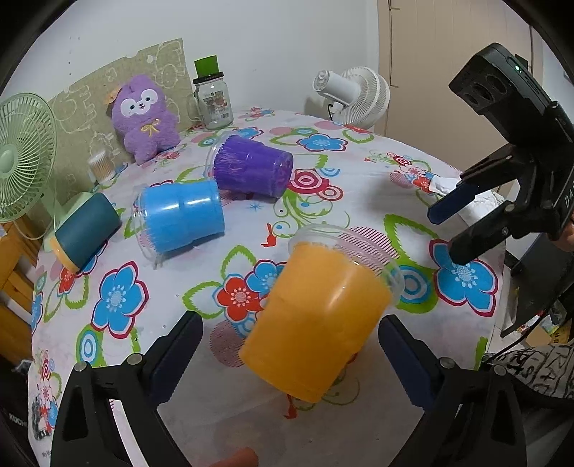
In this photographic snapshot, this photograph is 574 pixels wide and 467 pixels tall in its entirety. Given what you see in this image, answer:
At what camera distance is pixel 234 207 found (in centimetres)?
24.5

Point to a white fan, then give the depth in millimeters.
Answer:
(353, 95), 630 millimeters

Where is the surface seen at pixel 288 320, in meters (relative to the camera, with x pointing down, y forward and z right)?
(0.032, 0.100, 0.000)

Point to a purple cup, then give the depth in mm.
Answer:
(251, 167), 211 mm

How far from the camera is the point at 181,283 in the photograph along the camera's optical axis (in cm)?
18.4

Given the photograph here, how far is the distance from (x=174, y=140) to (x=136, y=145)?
0.091 m

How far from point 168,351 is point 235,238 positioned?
0.490ft

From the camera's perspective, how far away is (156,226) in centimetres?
16.2

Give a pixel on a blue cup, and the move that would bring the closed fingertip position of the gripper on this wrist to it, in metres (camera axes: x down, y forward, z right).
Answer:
(181,215), offset (-0.065, 0.041, -0.092)

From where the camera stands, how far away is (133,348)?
5.65 inches

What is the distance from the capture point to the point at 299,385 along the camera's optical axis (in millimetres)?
94

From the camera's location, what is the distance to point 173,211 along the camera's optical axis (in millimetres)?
167

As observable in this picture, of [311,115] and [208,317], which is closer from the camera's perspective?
[208,317]

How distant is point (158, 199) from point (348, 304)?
6.69 inches

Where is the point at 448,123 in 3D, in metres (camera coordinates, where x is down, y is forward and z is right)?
(-0.661, 0.771, 0.828)

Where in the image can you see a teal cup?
(86,230)

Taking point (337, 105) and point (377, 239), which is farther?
point (337, 105)

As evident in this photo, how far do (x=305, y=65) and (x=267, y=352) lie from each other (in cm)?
94.1

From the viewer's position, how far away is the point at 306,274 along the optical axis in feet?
0.344

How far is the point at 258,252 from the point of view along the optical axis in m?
0.199

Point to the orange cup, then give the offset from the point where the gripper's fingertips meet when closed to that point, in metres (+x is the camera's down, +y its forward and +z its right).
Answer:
(319, 319), offset (-0.004, -0.034, 0.014)

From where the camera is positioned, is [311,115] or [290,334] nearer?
[290,334]

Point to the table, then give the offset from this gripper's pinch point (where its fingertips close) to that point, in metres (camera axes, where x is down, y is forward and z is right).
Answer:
(358, 169), offset (-0.147, 0.149, 0.096)
